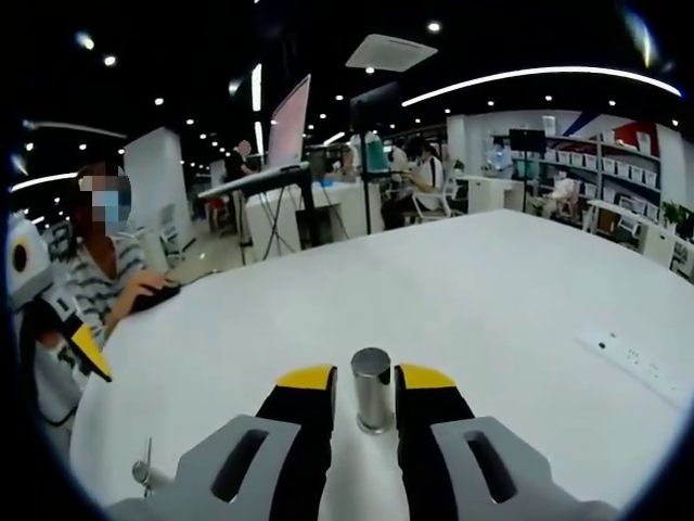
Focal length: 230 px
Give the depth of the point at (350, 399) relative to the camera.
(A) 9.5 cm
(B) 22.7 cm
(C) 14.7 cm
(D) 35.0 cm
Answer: (C)
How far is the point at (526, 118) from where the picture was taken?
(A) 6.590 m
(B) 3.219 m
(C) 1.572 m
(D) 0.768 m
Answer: (B)
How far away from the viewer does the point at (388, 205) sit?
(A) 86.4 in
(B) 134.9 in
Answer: (A)
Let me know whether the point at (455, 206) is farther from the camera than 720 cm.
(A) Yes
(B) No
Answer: (B)
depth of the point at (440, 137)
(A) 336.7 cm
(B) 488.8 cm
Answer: (B)
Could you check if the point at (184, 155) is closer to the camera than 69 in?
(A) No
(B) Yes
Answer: (A)
